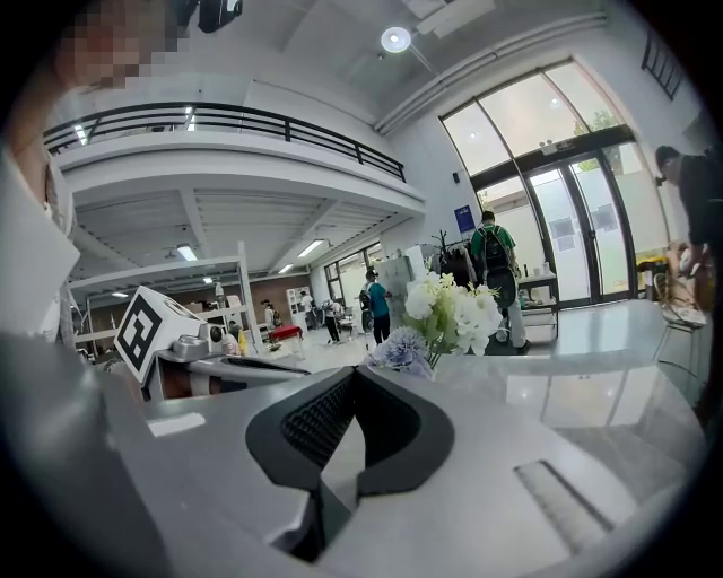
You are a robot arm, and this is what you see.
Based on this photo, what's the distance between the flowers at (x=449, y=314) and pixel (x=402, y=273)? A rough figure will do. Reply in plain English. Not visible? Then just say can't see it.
Taking depth into account, the flowers at (x=449, y=314) and pixel (x=402, y=273) are 3.3 m apart.
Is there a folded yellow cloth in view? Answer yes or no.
no
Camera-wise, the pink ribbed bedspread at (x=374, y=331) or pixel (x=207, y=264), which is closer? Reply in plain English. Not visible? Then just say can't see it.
can't see it
